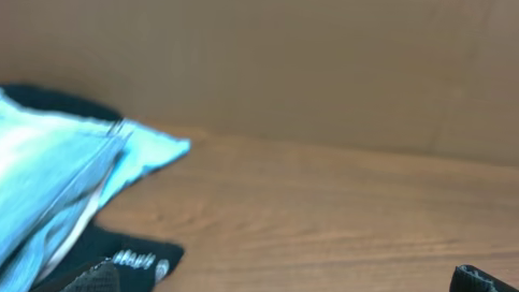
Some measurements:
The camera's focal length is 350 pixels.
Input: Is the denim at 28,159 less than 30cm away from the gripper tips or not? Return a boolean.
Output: False
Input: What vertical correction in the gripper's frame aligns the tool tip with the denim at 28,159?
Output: Down 8.7cm
